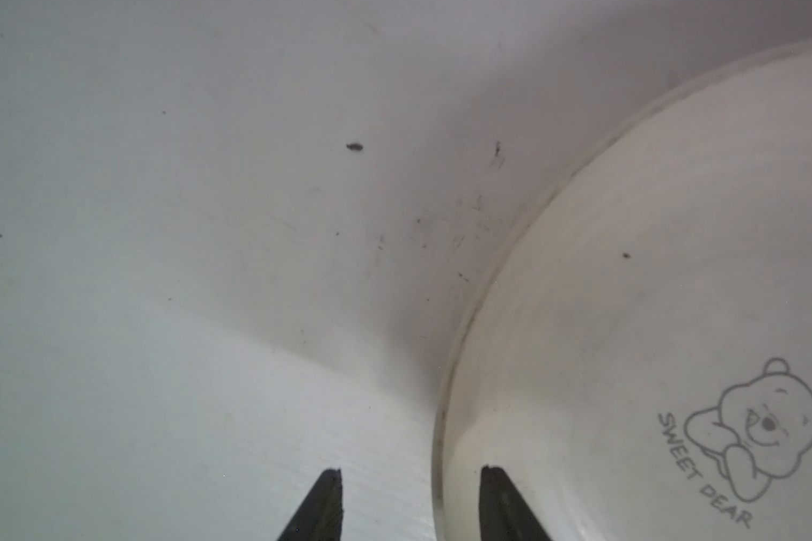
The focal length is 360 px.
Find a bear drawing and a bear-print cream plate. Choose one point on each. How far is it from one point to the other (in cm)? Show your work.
Bear drawing: pixel (765, 423), depth: about 11.4 cm
Bear-print cream plate: pixel (690, 380), depth: about 11.4 cm
Difference across the image: about 2.6 cm
Depth difference = 11.4 - 11.4 = 0.0 cm
Total distance = sqrt(difference across the image^2 + depth difference^2) = sqrt(2.6^2 + 0.0^2) = 2.6 cm
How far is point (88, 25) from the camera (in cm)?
11.4
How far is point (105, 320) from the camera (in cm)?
12.3
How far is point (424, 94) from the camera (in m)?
0.109
